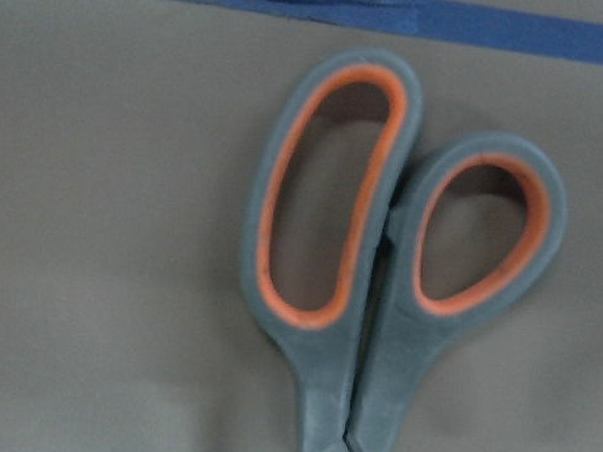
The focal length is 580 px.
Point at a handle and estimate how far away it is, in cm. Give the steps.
Pixel: (319, 340)
Opposite edges: (244, 233), (371, 264)
Span in the image = sqrt((371 - 244)^2 + (264 - 233)^2) = 131 px
Actual span: about 3.3 cm
Depth = focal length * actual span / span in the image = 580 * 3.3 / 131 = 14.6 cm
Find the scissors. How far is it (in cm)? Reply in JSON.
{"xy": [353, 405], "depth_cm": 15.3}
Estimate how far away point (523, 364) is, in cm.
16.0
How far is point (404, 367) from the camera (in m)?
0.149
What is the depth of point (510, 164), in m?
0.146
